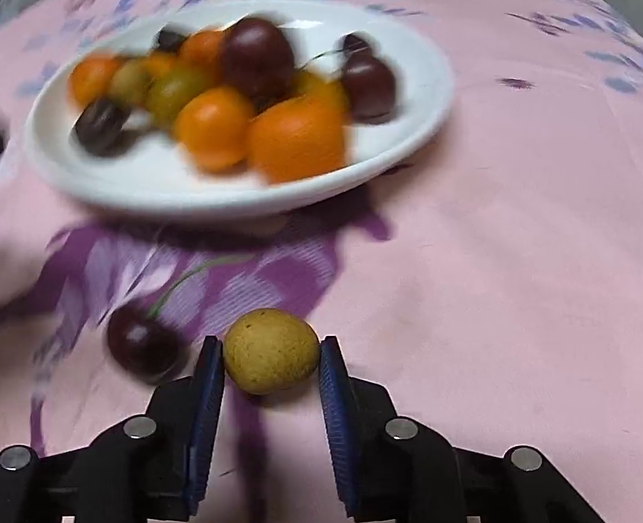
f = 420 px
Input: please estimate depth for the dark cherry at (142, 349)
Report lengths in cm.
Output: ~12.5 centimeters.
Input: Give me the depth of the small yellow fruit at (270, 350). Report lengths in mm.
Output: ~112 millimeters.
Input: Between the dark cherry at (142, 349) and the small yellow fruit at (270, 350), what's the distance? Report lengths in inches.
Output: ~1.8 inches.
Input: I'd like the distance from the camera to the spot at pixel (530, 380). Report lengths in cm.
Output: ~13.6 centimeters.
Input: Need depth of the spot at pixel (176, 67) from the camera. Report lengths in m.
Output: ~0.202 meters.
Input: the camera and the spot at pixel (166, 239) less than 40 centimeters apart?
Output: Yes.
